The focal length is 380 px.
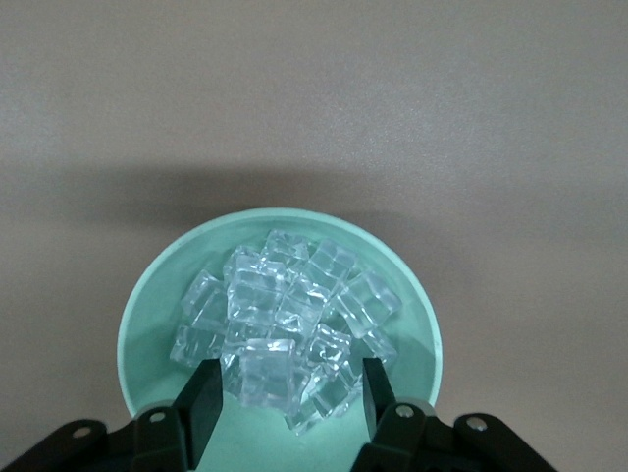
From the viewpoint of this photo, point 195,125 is 19 centimetres away.
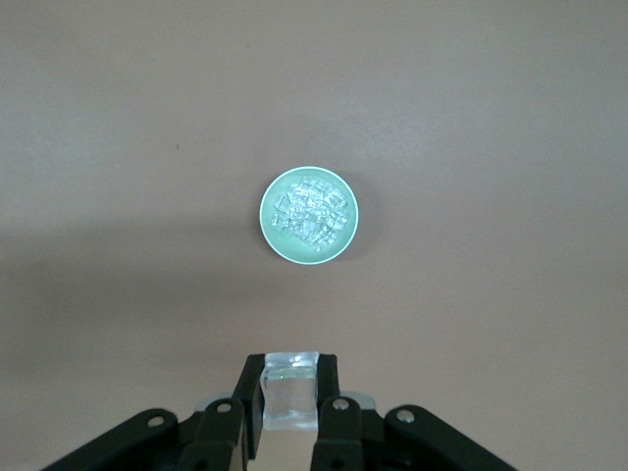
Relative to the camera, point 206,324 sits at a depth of 60 centimetres.
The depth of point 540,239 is 57 centimetres.
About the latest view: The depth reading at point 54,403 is 63 centimetres.
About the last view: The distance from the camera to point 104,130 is 55 centimetres.
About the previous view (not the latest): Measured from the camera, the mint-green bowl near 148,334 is 17 centimetres away.
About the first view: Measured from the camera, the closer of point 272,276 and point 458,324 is point 272,276.
